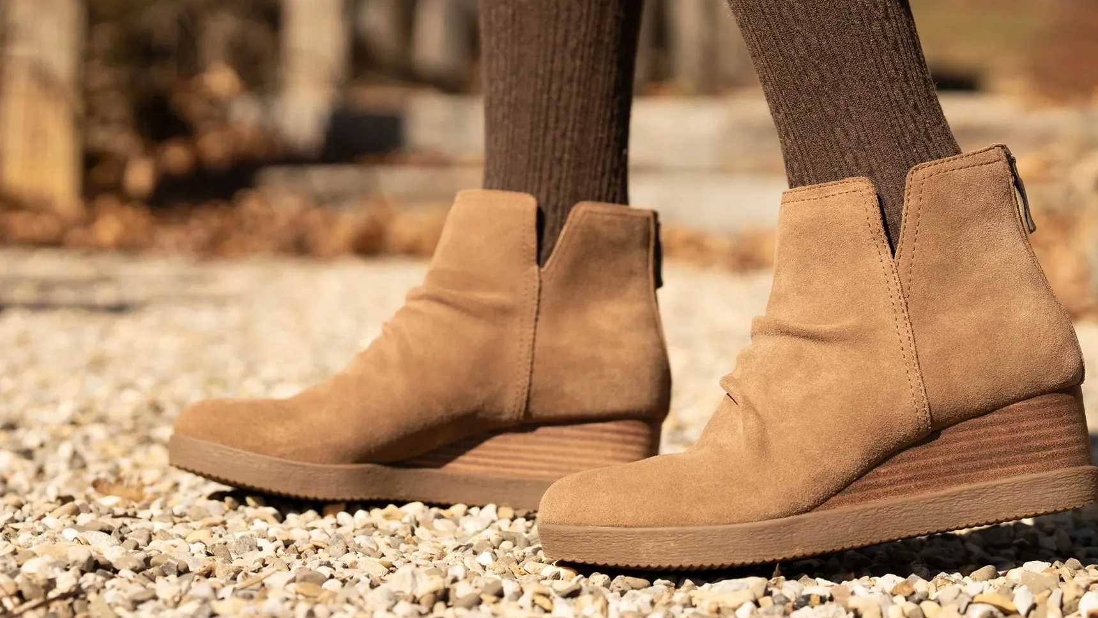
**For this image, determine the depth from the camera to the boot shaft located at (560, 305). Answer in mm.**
1158 millimetres

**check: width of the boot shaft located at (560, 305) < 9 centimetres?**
No

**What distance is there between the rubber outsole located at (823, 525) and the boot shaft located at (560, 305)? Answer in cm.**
20.4 centimetres

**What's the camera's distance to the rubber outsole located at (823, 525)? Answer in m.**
1.027 metres

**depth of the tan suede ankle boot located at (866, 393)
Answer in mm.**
1030 millimetres

